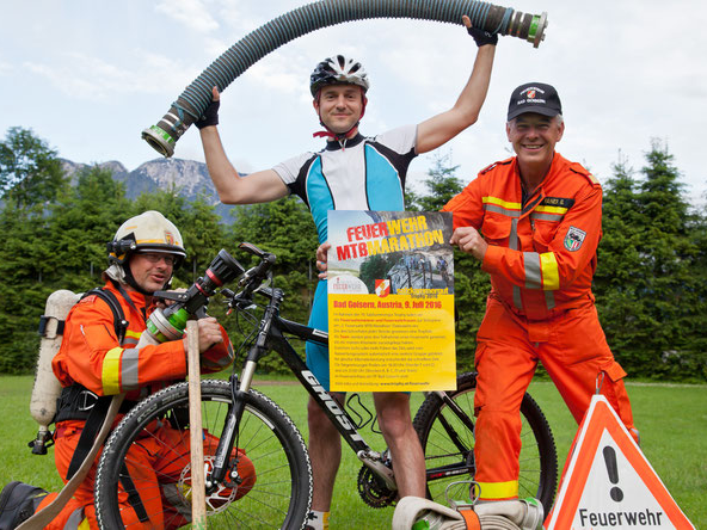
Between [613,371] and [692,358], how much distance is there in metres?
21.8

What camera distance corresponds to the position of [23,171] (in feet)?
177

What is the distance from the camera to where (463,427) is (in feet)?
13.5

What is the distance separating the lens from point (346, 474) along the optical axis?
266 inches

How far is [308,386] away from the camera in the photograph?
3.44 meters

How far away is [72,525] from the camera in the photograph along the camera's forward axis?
11.0ft

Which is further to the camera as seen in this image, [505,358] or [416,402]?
[416,402]

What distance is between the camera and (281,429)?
3117mm

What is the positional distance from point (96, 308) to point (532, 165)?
260 centimetres

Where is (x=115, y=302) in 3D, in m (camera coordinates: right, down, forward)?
(-1.40, 0.22, 3.69)

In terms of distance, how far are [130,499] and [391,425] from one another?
144 centimetres

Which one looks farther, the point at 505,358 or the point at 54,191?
the point at 54,191

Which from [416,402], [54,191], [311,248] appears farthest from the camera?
[54,191]

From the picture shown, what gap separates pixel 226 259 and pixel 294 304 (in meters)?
20.0

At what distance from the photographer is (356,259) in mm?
3252

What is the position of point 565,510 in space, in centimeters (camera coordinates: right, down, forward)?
(94, 109, 274)

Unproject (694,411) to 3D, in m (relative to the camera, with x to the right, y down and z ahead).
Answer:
(7.90, 3.39, 14.30)

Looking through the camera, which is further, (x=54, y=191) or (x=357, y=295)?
(x=54, y=191)

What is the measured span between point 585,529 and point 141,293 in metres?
2.81

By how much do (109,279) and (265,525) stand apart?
72.4 inches

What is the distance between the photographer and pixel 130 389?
3300 mm

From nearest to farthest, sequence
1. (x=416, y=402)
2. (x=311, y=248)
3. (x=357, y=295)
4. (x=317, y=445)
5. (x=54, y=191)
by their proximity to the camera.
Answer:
1. (x=357, y=295)
2. (x=317, y=445)
3. (x=416, y=402)
4. (x=311, y=248)
5. (x=54, y=191)

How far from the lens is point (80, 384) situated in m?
3.62
